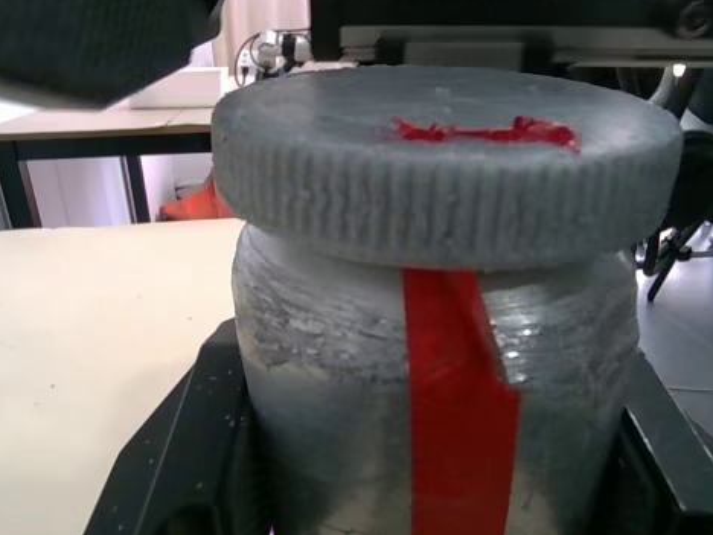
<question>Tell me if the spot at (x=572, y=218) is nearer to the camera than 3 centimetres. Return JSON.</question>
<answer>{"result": false}</answer>
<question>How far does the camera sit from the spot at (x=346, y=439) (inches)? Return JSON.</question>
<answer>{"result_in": 2.4}</answer>
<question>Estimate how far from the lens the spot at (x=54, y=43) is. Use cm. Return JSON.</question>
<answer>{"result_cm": 6.9}</answer>
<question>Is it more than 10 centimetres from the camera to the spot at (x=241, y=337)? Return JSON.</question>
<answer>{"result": false}</answer>
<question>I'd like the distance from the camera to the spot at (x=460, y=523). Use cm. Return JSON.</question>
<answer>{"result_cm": 6.1}</answer>
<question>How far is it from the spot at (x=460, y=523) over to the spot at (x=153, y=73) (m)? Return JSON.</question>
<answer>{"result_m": 0.076}</answer>
